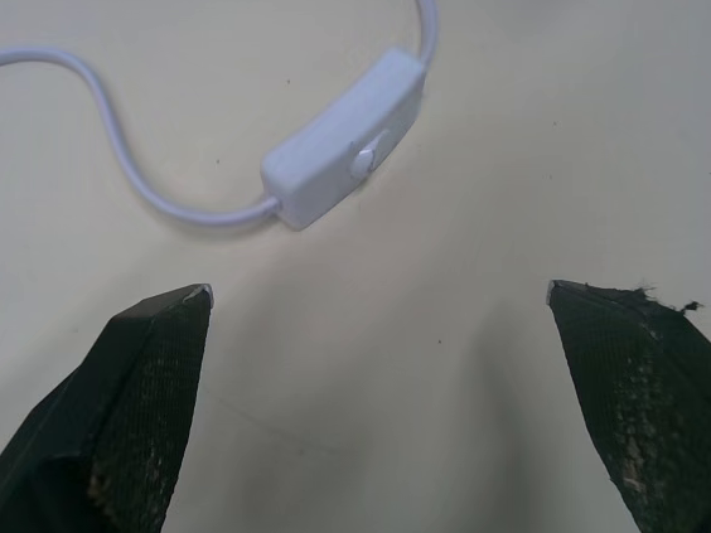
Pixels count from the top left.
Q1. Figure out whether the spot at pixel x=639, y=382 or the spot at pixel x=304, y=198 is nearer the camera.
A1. the spot at pixel x=639, y=382

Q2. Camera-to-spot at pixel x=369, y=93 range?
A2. ~13.5 centimetres

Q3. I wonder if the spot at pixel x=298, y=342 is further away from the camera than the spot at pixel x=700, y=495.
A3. yes

